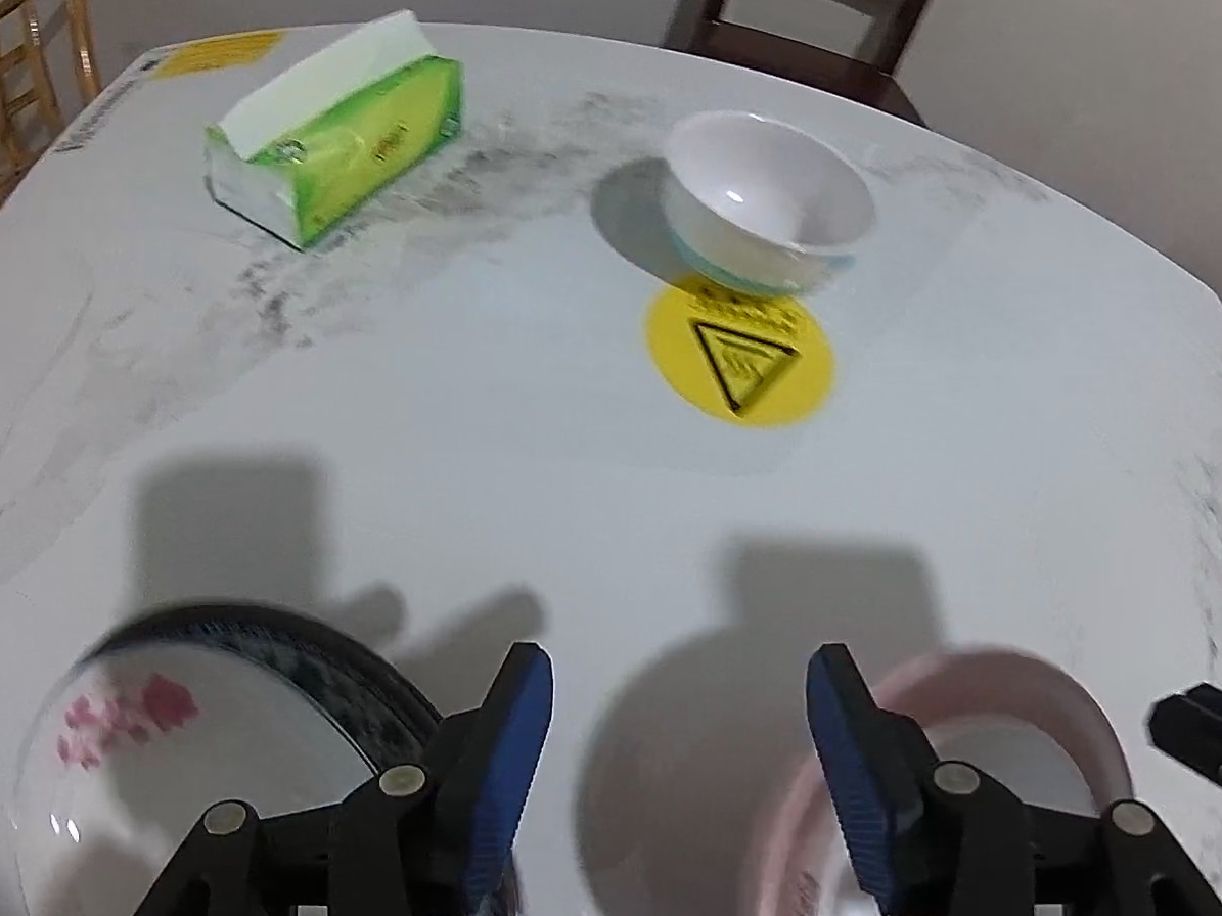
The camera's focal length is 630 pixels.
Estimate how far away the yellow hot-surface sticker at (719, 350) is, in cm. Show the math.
Real size ≈ 9.2 cm
Edge pixels: (646, 333), (831, 377)
Apparent size = √((831 - 646)² + (377 - 333)²) = 190 px
Distance = focal length × real size / apparent size = 630 × 9.2 / 190 = 30.5 cm
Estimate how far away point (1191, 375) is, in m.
0.43
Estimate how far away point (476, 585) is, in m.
0.21
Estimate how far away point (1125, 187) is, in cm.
105.0
